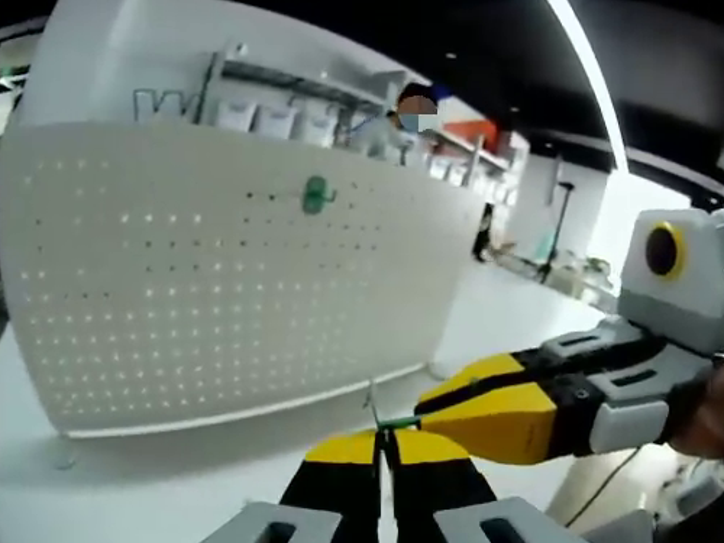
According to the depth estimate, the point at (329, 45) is 2.43 m from the camera.
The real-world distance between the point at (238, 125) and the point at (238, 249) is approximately 1.96 m.
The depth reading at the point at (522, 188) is 4.65 m.
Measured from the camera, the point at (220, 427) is 0.36 m away.
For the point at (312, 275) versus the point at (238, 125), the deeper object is the point at (238, 125).
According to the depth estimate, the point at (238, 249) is 0.31 m from the camera.
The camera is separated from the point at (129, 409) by 0.28 m.
